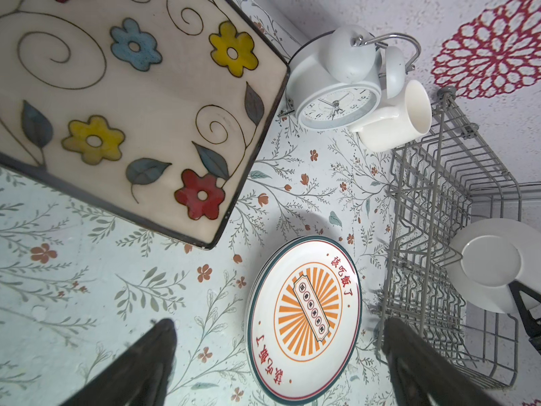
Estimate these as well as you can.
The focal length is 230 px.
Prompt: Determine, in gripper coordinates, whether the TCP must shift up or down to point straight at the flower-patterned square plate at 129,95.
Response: up

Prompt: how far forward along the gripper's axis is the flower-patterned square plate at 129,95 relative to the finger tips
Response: 12.5 centimeters

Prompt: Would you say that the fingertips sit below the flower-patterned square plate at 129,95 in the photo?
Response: yes

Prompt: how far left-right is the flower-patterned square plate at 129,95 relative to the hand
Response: 11.8 centimeters to the left

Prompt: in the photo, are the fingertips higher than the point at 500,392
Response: yes

